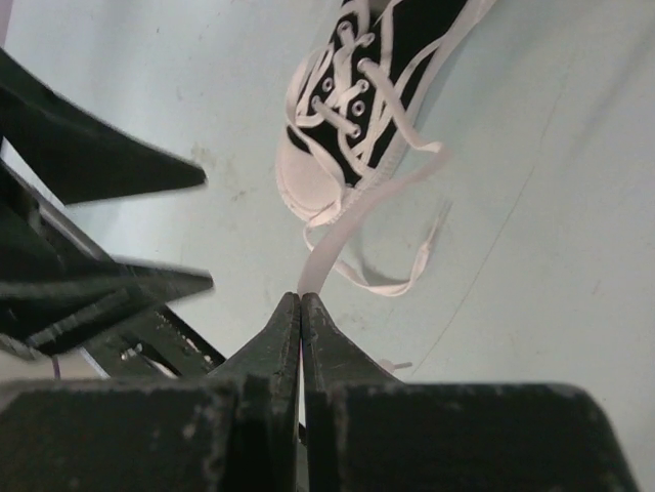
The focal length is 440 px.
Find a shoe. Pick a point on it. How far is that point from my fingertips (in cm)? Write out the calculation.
Where the fingertips would meet: at (300, 299), depth ≈ 14.9 cm
Shoe: at (360, 82), depth ≈ 28.7 cm
Ahead = object depth - fingertip depth = 28.7 - 14.9 = 13.8 cm
Right of the fingertips ≈ 3.9 cm
Down from the fingertips ≈ -12.5 cm
Distance = √(ahead² + right² + down²) = √(13.8² + 3.9² + (-12.5)²) = 19.0 cm
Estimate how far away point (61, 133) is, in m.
0.196
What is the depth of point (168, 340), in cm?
48.0
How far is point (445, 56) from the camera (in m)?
0.301
